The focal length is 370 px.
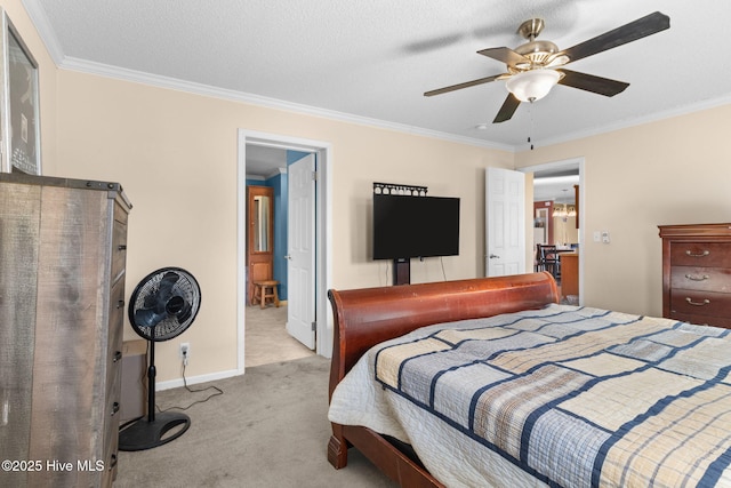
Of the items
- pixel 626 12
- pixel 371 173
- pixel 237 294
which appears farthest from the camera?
pixel 371 173

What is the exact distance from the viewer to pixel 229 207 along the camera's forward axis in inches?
123

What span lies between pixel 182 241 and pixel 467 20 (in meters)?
2.53

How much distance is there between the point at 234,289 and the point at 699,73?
3979mm

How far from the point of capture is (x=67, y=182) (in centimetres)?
106

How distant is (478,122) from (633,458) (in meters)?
3.59

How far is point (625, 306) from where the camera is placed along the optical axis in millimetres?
3850

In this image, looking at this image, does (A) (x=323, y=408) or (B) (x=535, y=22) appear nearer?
(B) (x=535, y=22)

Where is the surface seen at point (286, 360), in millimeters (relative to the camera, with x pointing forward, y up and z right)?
(3518, -1110, -756)

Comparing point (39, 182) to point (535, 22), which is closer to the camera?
point (39, 182)

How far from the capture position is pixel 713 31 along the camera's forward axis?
7.13 ft

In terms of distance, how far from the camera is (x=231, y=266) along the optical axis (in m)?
3.13

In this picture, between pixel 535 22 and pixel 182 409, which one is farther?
pixel 182 409

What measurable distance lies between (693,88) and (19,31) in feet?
14.9

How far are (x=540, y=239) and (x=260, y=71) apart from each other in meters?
11.3

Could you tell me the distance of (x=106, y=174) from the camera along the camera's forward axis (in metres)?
2.69

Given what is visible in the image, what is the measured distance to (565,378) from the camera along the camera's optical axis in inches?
50.2

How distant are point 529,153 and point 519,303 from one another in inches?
118

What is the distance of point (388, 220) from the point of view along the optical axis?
12.0 ft

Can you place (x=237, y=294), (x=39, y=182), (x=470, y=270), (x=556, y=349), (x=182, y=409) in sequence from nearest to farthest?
(x=39, y=182), (x=556, y=349), (x=182, y=409), (x=237, y=294), (x=470, y=270)

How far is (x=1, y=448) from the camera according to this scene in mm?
996

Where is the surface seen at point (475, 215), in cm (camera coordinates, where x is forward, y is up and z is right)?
(466, 36, 139)

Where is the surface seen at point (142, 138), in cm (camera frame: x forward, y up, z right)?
(280, 80, -169)
